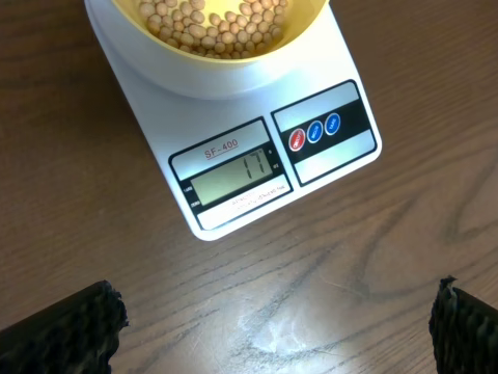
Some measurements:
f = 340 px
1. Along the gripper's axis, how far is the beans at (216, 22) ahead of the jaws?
14.2 centimeters.
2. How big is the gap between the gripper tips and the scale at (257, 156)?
14.1 centimeters.
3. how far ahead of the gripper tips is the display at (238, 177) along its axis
13.2 centimeters.
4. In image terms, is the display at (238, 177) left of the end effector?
Yes.
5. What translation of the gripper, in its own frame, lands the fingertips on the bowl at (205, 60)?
Left 3.3 centimeters, up 5.6 centimeters and forward 9.2 centimeters.
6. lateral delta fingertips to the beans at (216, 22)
Left 3.6 centimeters.
